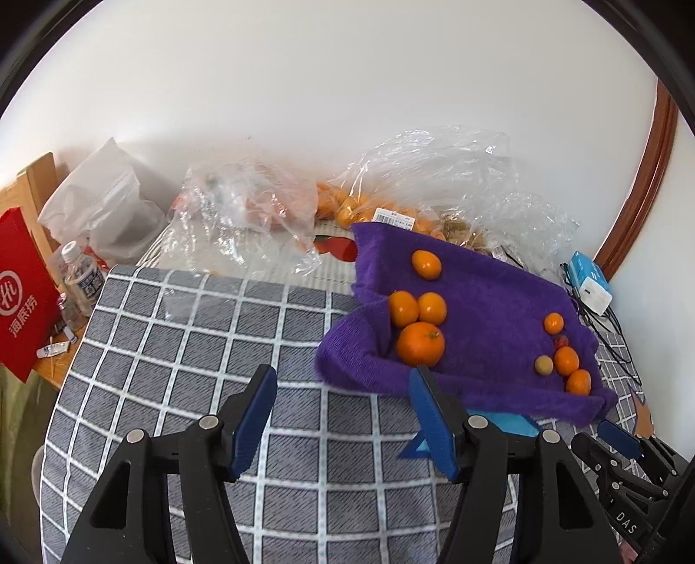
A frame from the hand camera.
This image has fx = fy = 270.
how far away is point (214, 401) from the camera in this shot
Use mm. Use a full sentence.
The image puts point (214, 401) at a depth of 179 millimetres.

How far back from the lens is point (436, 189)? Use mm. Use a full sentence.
Seen from the camera, point (436, 189) lies at a depth of 373 millimetres.

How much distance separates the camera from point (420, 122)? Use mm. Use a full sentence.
The depth of point (420, 122) is 342 millimetres.

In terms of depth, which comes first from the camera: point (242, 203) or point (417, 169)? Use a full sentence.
Measured from the camera, the closer of point (242, 203) and point (417, 169) is point (242, 203).

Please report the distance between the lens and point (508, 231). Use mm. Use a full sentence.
The camera is separated from point (508, 231) by 377 millimetres.

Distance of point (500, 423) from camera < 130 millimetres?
No

